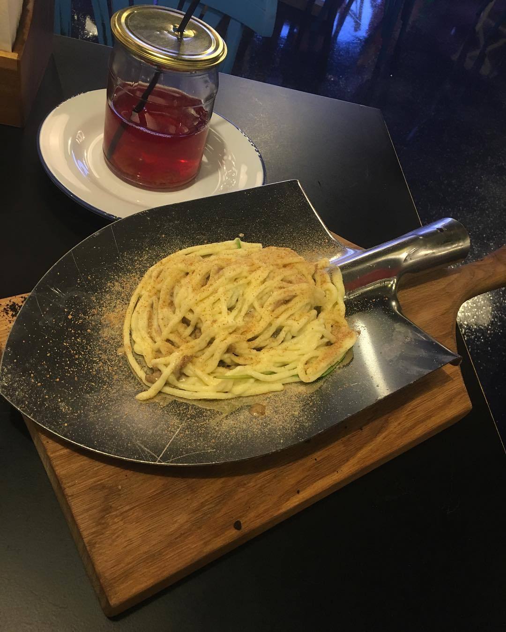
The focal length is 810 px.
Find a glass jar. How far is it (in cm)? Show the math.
Location: (159, 96)
Edges: (152, 188), (166, 7)
Apparent size = sqrt((166 - 152)^2 + (188 - 7)^2) = 182 px
Real size ≈ 14.5 cm
Depth = focal length * real size / apparent size = 810 * 14.5 / 182 = 64.5 cm
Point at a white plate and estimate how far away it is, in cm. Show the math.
Location: (120, 196)
Edges: (38, 150), (264, 173)
Apparent size = sqrt((264 - 38)^2 + (173 - 150)^2) = 227 px
Real size ≈ 19.4 cm
Depth = focal length * real size / apparent size = 810 * 19.4 / 227 = 69.2 cm
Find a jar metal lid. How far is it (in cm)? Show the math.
Location: (166, 38)
Edges: (110, 19), (224, 56)
Apparent size = sqrt((224 - 110)^2 + (56 - 19)^2) = 120 px
Real size ≈ 9.1 cm
Depth = focal length * real size / apparent size = 810 * 9.1 / 120 = 61.4 cm
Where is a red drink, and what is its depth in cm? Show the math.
Location: (155, 137)
Edges: (103, 129), (204, 144)
Apparent size = sqrt((204 - 103)^2 + (144 - 129)^2) = 102 px
Real size ≈ 8.3 cm
Depth = focal length * real size / apparent size = 810 * 8.3 / 102 = 65.9 cm
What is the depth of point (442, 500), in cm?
59.4
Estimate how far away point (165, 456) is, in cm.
51.3
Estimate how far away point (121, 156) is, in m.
0.67
